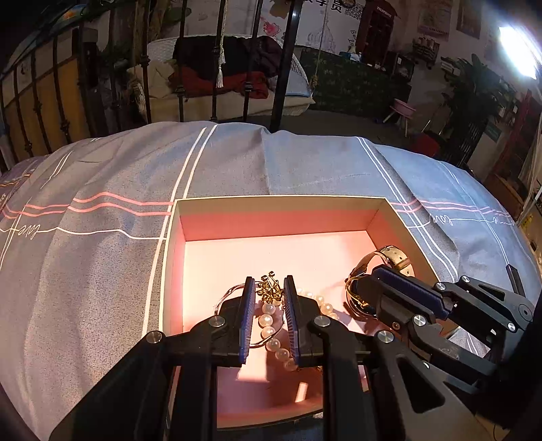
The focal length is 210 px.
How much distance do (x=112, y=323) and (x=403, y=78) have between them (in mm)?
3487

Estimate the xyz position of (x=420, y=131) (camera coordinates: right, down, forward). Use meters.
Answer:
(2.077, -1.353, 2.102)

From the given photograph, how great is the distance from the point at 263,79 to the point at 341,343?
1.36 m

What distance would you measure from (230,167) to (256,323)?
18.9 cm

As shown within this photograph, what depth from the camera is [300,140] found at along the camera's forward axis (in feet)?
1.10

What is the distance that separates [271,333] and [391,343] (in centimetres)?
9.0

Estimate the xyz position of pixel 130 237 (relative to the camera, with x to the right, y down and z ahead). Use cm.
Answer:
(-13.1, 0.9, 16.3)

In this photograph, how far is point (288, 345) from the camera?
0.423 ft

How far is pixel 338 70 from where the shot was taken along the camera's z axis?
1.70 meters

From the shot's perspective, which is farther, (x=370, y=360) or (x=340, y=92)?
(x=340, y=92)

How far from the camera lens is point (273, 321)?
0.14 meters

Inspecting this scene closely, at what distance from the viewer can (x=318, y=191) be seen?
0.25 meters

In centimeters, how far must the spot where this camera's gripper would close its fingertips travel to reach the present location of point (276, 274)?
3.9

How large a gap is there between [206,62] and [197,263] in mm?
1284

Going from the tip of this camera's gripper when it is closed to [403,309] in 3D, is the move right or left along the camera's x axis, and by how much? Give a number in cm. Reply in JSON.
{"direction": "right", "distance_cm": 7.0}

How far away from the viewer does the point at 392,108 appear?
205.2 centimetres

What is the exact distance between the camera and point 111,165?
21.6 cm

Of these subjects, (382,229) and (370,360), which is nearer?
(370,360)

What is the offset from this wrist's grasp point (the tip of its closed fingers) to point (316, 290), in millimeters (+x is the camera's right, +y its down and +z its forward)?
(38, 16, 34)

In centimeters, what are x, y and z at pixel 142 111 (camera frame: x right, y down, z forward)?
(-69.7, -63.8, 84.4)

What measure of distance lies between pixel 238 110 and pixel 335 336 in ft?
3.92

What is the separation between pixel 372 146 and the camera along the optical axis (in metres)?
0.36

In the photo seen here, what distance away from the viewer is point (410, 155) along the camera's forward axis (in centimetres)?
39.8

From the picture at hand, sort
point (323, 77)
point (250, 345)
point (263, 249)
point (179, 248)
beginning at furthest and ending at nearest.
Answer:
point (323, 77) > point (263, 249) > point (179, 248) > point (250, 345)

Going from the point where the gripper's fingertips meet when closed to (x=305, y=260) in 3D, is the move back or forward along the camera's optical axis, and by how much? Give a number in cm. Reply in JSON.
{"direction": "forward", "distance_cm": 5.2}

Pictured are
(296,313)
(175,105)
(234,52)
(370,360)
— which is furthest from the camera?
(234,52)

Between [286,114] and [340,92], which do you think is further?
[340,92]
